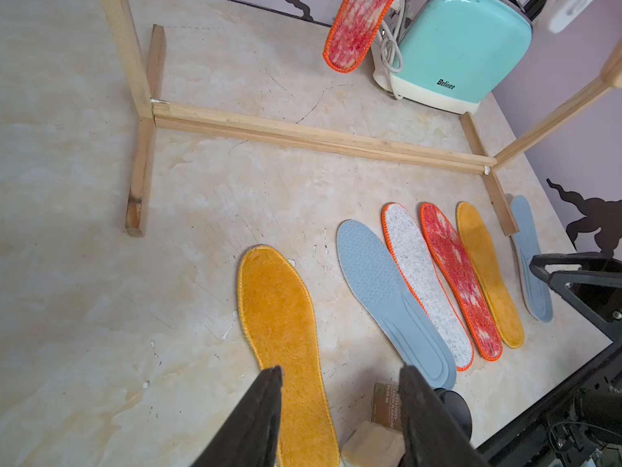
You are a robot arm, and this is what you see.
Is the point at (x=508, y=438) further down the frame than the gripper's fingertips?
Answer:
Yes.
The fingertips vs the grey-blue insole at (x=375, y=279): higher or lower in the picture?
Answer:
The fingertips are lower in the picture.
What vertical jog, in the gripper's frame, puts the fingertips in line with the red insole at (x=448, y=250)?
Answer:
It's 5.7 inches down in the gripper's frame.
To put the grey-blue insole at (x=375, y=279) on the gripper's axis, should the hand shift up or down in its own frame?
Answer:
Move the gripper down.
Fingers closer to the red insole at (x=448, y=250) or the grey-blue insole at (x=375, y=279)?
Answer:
The grey-blue insole is closer.
